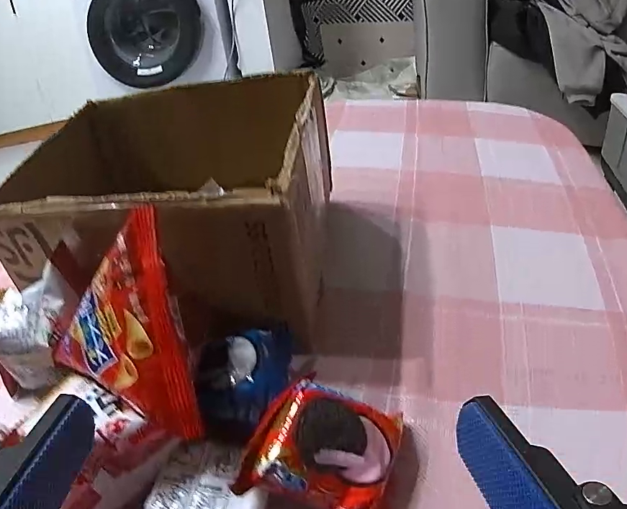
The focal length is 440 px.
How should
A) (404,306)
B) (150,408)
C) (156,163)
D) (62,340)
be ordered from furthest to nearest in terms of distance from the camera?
(156,163) → (404,306) → (62,340) → (150,408)

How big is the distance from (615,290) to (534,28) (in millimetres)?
1310

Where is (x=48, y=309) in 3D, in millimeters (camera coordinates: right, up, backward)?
(-146, -29, -211)

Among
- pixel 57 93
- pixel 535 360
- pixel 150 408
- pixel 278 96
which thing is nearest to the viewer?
pixel 150 408

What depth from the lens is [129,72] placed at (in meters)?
1.927

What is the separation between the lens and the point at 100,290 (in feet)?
0.599

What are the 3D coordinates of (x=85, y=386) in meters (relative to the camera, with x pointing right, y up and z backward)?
(-0.113, -0.066, -0.192)

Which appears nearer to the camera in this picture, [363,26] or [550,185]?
[550,185]

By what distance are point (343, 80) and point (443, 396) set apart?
7.240 ft

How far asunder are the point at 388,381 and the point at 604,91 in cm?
144.7

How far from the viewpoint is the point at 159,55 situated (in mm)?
1911

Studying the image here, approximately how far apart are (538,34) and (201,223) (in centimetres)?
146.4

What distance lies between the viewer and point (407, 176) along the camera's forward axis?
1.375 ft

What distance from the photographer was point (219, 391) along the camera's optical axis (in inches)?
8.26

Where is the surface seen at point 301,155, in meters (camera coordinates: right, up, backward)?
(-0.006, 0.054, -0.238)

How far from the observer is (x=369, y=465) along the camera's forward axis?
17.7 centimetres

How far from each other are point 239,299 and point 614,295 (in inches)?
10.67

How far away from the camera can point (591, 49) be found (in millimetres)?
1136

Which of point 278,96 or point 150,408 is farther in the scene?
point 278,96

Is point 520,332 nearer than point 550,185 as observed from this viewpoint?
Yes

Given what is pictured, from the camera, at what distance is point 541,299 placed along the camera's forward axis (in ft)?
0.927

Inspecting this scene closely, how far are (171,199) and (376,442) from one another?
0.483 ft

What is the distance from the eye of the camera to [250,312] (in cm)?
24.5
